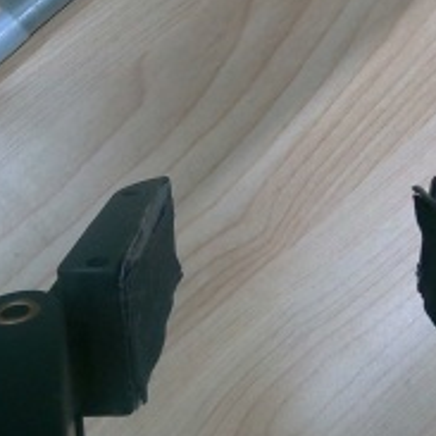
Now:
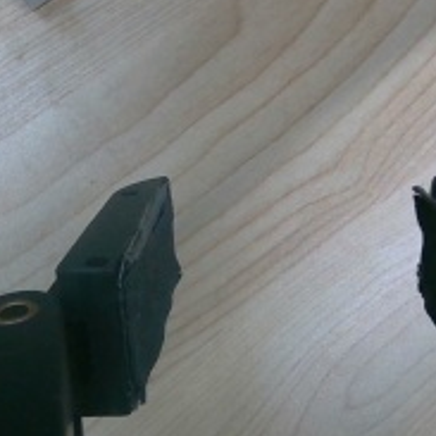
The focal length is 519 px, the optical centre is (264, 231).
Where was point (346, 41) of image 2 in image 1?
[245, 99]
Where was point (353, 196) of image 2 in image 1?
[261, 245]
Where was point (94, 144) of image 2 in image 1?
[15, 220]
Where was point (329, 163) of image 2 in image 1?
[236, 216]
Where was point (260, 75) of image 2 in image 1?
[165, 140]
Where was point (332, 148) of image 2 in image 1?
[237, 202]
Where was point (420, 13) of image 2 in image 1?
[316, 64]
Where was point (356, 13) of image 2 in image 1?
[253, 71]
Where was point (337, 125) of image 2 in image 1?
[240, 179]
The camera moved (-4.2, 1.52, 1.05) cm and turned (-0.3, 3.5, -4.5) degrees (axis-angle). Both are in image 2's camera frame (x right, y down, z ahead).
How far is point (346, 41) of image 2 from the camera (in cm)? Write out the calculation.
Same point in image 1: (245, 99)
Lens distortion: small
Without the rotation = (245, 99) rotated by (0.3, -3.5, 4.5) degrees = (224, 93)
Disparity in x = 224 − 346 = -122 px
Pixels from centre = 224 − 264 = -40 px
Depth = (focal length × move right − pixels from centre × move ahead) ÷ disparity = (519 × (-4.2) − (-40) × 1.05) ÷ (-122) = (-2179.8 − (-42)) ÷ (-122) = -2137.8 ÷ (-122) = 17.5 cm
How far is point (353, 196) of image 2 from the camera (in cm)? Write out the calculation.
Same point in image 1: (261, 245)
Lens distortion: small
Without the rotation = (261, 245) rotated by (0.3, -3.5, 4.5) degrees = (228, 241)
Disparity in x = 228 − 353 = -125 px
Pixels from centre = 228 − 264 = -36 px
Depth = (focal length × move right − pixels from centre × move ahead) ÷ disparity = (519 × (-4.2) − (-36) × 1.05) ÷ (-125) = (-2179.8 − (-37.8)) ÷ (-125) = -2142 ÷ (-125) = 17.1 cm
